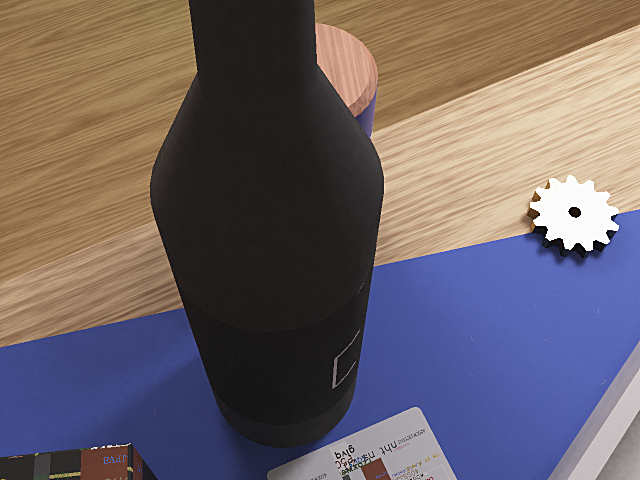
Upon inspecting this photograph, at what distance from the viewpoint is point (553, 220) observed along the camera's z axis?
1.498 ft

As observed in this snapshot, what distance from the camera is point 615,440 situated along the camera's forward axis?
328 millimetres

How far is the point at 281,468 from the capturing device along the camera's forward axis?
394mm

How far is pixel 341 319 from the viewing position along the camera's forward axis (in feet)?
0.929

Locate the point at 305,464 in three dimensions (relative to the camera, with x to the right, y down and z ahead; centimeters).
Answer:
(-0.7, 11.2, 39.5)

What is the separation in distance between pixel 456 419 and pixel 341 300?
6.66 inches

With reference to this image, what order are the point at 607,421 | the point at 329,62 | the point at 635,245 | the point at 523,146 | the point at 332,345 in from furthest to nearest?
the point at 523,146 > the point at 635,245 > the point at 329,62 > the point at 607,421 > the point at 332,345

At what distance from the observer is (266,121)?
0.671ft

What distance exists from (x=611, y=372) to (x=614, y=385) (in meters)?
0.027

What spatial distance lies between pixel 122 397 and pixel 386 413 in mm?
138

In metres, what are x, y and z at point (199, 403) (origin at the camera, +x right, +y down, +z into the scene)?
(-0.063, 0.085, 0.411)

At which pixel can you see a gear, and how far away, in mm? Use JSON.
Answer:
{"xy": [566, 227], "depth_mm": 454}

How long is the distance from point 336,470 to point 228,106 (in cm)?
24.5

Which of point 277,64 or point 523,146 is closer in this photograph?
point 277,64

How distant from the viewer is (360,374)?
419 millimetres

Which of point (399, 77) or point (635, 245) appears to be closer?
point (635, 245)

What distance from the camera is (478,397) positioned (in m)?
0.414

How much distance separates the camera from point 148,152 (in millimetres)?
1332
